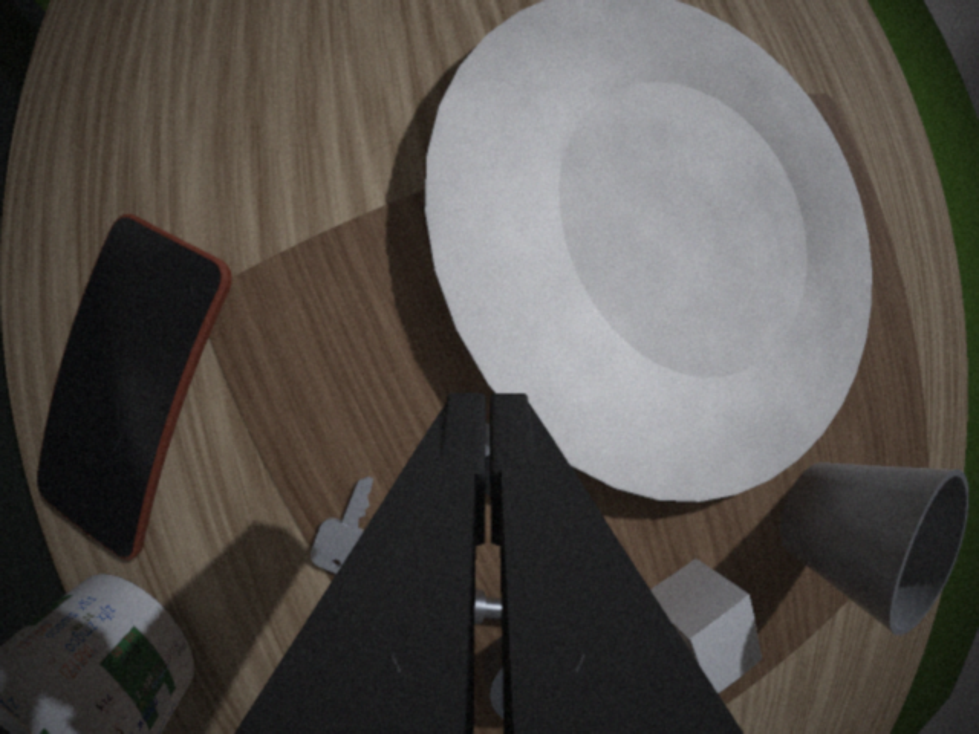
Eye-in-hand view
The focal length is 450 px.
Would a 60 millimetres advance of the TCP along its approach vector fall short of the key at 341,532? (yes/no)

no

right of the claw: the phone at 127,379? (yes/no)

no

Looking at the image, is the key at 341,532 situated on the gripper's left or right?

left

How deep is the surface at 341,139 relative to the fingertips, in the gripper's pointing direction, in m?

0.102 metres

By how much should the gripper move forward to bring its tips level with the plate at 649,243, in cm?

10.0 centimetres

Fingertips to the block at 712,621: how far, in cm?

13.9 centimetres

